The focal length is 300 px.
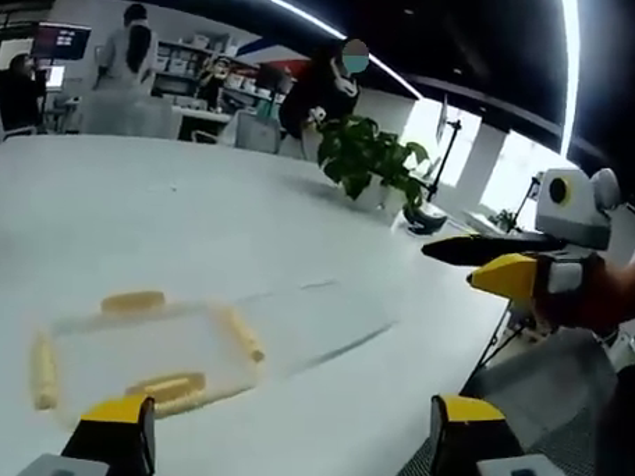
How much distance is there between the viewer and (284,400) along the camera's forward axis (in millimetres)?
219

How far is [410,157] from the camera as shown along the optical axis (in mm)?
891

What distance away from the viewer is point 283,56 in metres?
5.125

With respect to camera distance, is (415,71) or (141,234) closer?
(141,234)

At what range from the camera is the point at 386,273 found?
1.811 feet

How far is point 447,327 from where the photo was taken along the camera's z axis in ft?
1.450

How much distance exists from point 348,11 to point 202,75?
2.978m

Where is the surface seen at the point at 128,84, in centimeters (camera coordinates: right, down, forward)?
(-150.9, -130.1, 180.7)

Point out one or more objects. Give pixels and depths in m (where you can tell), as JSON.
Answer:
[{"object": "clear plastic food container", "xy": [145, 354]}, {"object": "potted plant", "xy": [371, 164], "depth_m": 0.854}, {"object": "white table", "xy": [148, 203], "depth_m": 0.458}]

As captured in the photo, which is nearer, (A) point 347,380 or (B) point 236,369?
(B) point 236,369

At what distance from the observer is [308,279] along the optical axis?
1.390 ft

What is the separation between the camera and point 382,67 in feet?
17.178

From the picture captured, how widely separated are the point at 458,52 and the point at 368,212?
4.577 metres

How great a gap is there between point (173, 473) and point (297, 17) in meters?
5.975

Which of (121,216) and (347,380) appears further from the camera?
(121,216)

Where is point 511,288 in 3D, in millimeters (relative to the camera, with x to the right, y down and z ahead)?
(122, 29, 154)

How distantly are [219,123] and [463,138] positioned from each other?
4.754 meters

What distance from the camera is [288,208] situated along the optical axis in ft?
2.290
